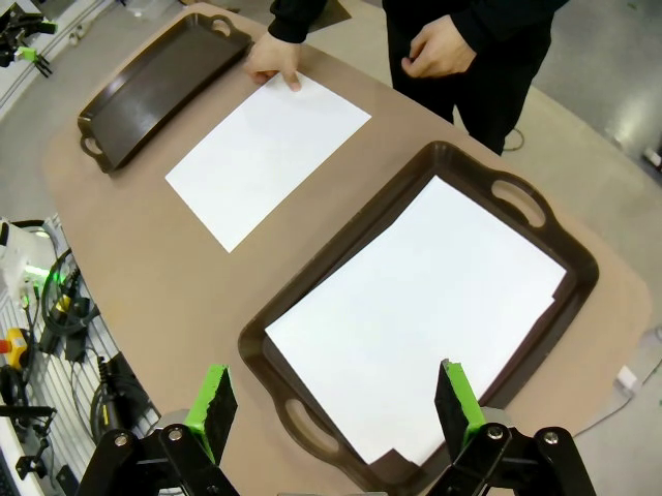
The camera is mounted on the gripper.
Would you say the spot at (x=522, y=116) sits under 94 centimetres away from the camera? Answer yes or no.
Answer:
No
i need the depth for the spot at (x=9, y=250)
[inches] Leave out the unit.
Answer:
25.6
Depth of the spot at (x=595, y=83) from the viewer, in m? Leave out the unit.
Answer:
1.406
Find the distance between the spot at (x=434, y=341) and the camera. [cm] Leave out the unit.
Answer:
43.2
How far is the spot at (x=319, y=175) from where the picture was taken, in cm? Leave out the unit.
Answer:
53.8
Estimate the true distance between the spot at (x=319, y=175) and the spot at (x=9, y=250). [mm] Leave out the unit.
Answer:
762
